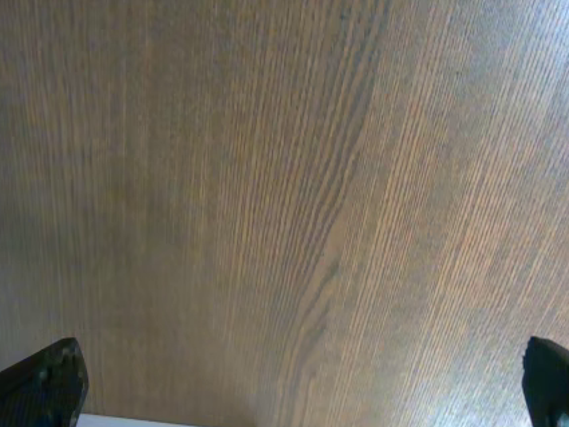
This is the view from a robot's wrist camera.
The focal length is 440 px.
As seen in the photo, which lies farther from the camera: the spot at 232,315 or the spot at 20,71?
the spot at 232,315
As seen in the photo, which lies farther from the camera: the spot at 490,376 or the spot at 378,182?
the spot at 490,376
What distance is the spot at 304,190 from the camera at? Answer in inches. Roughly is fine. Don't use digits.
eleven inches
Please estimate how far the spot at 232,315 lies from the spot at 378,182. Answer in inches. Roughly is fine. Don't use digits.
six inches
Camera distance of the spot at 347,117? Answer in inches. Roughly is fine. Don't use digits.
ten inches
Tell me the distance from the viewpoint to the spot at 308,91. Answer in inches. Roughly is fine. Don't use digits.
ten inches
